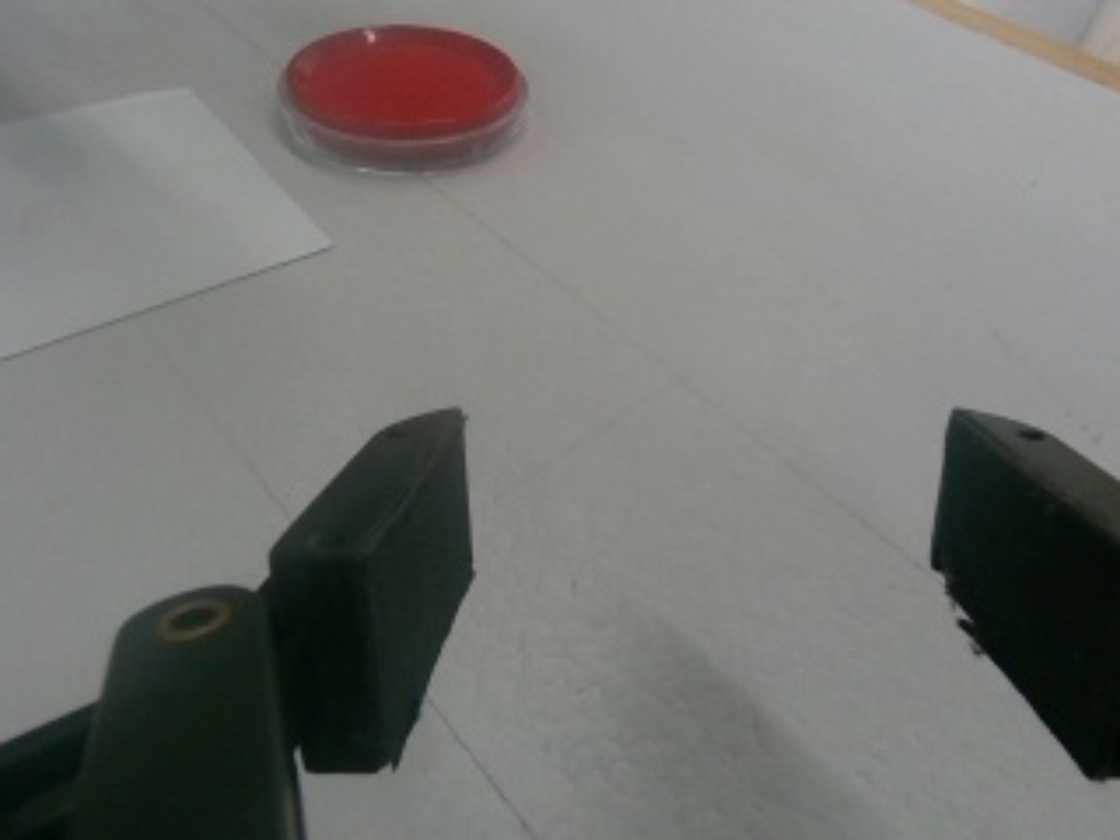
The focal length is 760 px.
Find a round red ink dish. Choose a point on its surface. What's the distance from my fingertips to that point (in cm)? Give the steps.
Where the fingertips would meet: at (695, 463), depth ~ 11.2 cm
Round red ink dish: at (404, 96), depth ~ 24.6 cm
Ahead = object depth - fingertip depth = 24.6 - 11.2 = 13.4 cm
Right of the fingertips ~ -8.4 cm
Down from the fingertips ~ -11.1 cm
Total distance = sqrt(ahead**2 + right**2 + down**2) = sqrt(13.4**2 + (-8.4)**2 + (-11.1)**2) = 19.3 cm
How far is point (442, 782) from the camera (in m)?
0.124
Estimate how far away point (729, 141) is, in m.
0.276
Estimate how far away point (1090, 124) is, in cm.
31.8
